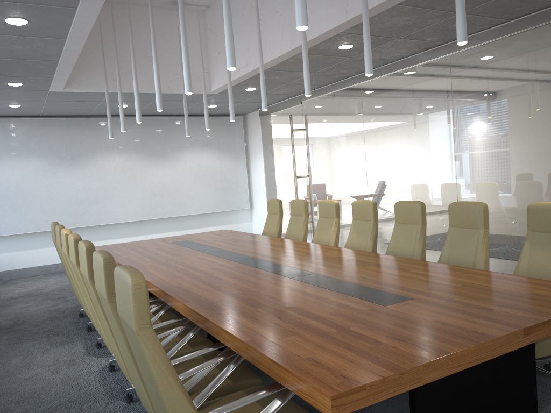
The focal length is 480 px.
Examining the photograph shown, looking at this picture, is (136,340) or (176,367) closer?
(136,340)

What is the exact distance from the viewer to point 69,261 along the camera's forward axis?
16.5 feet

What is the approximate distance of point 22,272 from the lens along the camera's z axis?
1048cm

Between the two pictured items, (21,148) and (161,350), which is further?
(21,148)

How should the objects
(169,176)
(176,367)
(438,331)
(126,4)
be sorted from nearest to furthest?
(438,331), (176,367), (126,4), (169,176)

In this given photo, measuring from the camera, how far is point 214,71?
8.85 meters

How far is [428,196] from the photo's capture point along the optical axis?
7.46 m

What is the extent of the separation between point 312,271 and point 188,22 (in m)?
6.33

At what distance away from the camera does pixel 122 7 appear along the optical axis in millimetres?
8314

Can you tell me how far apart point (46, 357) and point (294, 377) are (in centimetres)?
412

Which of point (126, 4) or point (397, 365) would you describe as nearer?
point (397, 365)

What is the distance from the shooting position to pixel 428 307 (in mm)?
3051

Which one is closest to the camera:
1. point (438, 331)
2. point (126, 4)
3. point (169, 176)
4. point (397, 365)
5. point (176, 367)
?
point (397, 365)

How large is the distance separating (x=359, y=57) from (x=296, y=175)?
13.0ft

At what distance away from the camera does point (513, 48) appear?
600cm

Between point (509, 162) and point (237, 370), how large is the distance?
4679 mm

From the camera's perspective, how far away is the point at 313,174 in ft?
33.5

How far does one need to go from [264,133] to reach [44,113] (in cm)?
499

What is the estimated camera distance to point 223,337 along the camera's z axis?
2957 millimetres

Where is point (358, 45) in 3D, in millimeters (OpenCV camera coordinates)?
(1136, -2217, 6563)

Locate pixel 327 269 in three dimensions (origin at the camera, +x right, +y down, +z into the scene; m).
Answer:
(0.49, 0.59, 4.48)

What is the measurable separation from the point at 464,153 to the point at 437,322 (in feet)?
15.2

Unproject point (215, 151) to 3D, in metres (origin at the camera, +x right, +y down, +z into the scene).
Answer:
(-1.56, -1.43, 12.38)
